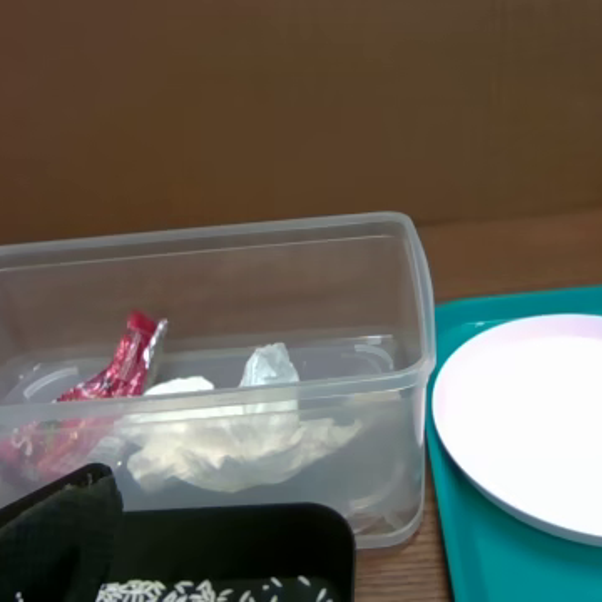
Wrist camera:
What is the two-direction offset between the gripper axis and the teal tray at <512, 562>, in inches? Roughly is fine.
You'd move 2 in right and 6 in down.
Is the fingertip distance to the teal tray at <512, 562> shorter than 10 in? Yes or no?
yes
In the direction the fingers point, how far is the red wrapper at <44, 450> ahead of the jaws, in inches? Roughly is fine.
Something like 4 in.
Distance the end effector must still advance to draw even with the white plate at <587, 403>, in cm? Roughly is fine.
It's 21 cm.
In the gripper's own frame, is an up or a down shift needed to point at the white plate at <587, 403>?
Move down.
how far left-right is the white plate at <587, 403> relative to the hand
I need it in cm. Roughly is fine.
13 cm right, roughly.
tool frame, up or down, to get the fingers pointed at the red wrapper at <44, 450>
It's down in the gripper's frame.
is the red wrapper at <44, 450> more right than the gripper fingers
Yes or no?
no
